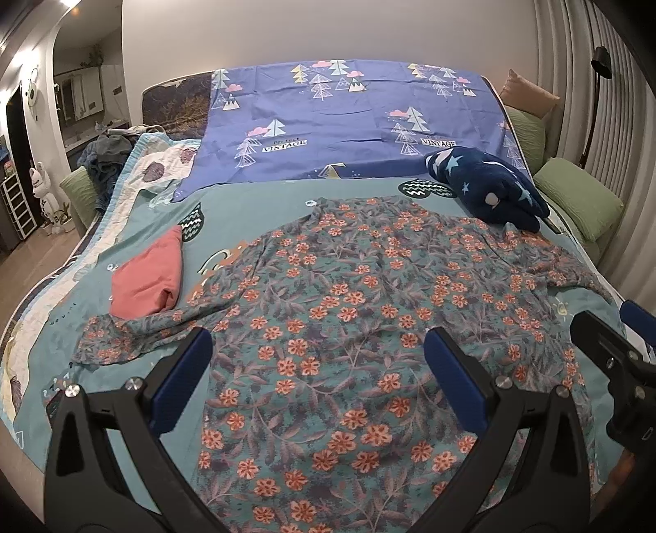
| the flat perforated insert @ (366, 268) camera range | not visible |
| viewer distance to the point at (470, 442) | 134 mm |
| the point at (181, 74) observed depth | 1016 mm |
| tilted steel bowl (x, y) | can't see any tilted steel bowl |
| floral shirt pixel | (369, 311) |
